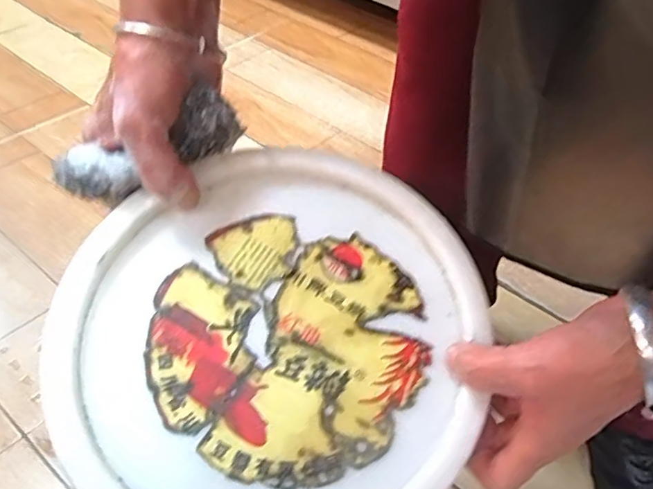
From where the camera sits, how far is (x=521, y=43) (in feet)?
1.200

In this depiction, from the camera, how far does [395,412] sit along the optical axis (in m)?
0.302

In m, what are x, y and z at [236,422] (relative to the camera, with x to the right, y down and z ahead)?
(-0.047, 0.095, 0.296)

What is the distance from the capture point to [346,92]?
1.273 m

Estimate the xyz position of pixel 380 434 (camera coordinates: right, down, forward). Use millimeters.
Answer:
(29, 103, 296)

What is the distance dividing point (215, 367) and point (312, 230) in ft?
0.328

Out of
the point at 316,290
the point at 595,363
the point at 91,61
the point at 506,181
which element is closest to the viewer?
the point at 595,363

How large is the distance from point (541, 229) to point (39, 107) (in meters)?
1.139

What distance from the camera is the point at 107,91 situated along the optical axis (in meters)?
0.329

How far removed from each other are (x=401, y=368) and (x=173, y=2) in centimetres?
24.2

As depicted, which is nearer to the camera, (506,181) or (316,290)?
(316,290)

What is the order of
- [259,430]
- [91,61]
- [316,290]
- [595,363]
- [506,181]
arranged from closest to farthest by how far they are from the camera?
[595,363] < [259,430] < [316,290] < [506,181] < [91,61]

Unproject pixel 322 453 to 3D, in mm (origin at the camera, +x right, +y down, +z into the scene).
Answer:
(-1, 110, 291)

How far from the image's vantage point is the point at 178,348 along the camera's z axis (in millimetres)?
313

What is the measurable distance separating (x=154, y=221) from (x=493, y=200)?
281 millimetres

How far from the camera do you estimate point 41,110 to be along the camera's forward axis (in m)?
1.235

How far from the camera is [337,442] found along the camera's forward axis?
293mm

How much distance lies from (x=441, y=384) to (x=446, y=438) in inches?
1.21

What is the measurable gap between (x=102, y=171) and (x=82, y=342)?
0.316 ft

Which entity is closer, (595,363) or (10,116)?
(595,363)

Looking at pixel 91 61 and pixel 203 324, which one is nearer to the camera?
pixel 203 324

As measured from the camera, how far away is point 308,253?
0.341 meters

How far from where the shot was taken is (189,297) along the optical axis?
0.326 metres
